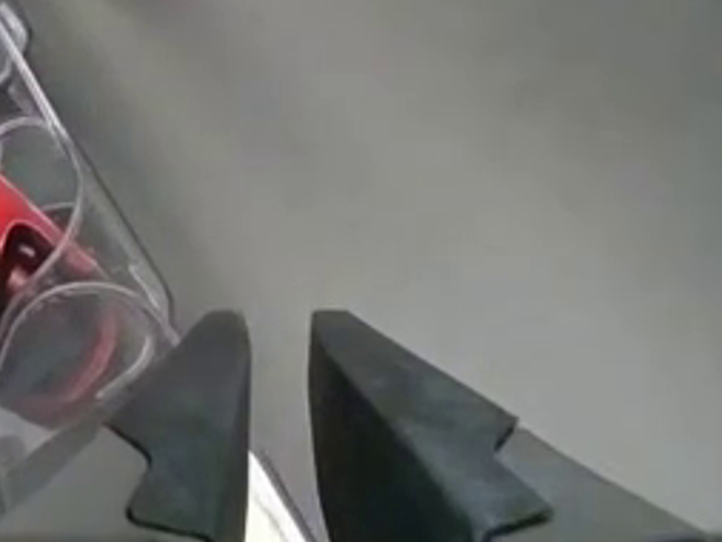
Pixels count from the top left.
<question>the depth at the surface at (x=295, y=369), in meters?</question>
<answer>approximately 0.340 meters</answer>
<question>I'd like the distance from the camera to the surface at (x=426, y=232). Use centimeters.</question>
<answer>approximately 35.2 centimeters</answer>
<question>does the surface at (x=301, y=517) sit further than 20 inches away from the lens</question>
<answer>no</answer>
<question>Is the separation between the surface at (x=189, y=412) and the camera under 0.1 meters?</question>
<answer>yes</answer>
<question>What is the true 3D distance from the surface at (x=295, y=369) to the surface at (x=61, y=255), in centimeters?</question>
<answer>approximately 11.2 centimeters</answer>
